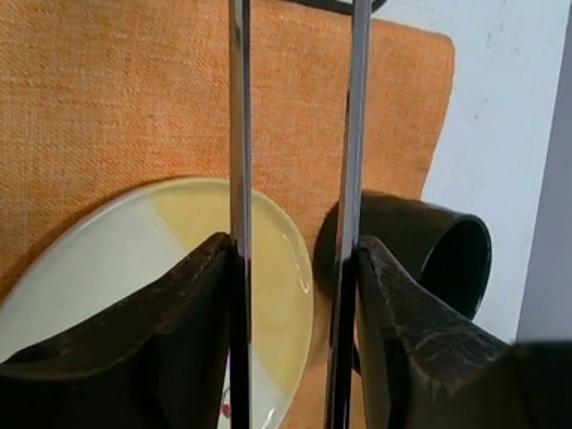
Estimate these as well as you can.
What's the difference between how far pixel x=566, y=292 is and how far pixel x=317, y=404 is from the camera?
Roughly 298 mm farther from the camera.
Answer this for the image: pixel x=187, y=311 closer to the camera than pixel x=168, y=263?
yes
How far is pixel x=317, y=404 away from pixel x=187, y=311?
They're about 353 mm apart.
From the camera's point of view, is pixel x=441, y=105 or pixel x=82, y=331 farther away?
My answer is pixel x=441, y=105.
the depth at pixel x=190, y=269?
Close to 119 mm.
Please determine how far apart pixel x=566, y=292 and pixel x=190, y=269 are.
Looks like 719 mm.
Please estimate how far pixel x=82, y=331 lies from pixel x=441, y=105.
Estimated: 363 mm.
